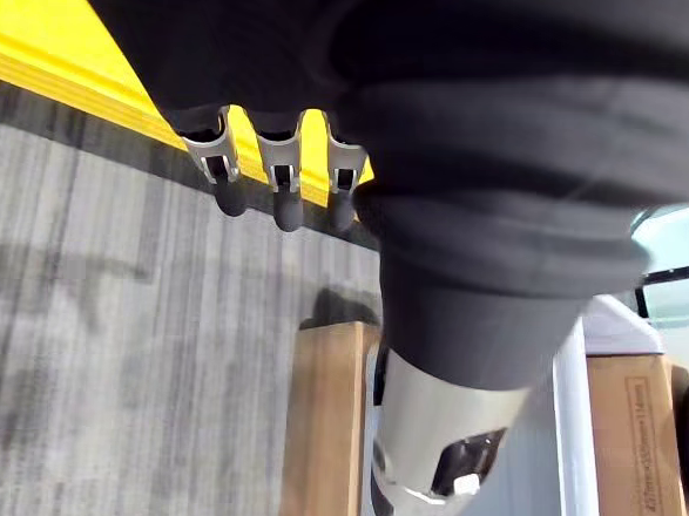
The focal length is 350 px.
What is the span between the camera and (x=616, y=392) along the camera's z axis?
31.5 centimetres

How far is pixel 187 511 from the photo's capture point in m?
0.509

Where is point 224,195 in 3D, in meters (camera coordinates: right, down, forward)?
(-0.063, -0.033, 0.190)

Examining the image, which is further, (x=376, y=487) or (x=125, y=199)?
(x=125, y=199)

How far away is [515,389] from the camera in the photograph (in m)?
0.069

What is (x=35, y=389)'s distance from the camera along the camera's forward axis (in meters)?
0.443

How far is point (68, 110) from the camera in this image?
538 mm

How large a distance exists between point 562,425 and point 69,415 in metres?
0.568

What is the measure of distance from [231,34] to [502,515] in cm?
44.4

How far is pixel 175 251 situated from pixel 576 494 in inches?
23.48

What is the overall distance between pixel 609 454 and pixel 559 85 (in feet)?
1.285

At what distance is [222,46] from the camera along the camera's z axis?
6.2cm

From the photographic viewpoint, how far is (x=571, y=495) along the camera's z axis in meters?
0.297

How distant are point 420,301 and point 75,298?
57.1cm

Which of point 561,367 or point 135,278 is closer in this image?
point 561,367

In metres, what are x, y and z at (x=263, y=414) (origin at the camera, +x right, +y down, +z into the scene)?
(-0.140, 0.270, 0.609)

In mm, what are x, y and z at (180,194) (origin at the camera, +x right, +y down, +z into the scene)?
(-275, -106, 612)

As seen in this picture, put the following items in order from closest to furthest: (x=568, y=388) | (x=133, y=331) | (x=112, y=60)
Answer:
1. (x=568, y=388)
2. (x=112, y=60)
3. (x=133, y=331)

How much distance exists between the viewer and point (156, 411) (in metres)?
0.516

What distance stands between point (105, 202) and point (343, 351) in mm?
439

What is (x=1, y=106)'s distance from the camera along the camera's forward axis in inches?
19.32

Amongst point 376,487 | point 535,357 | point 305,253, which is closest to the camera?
point 535,357

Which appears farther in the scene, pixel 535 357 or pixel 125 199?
pixel 125 199
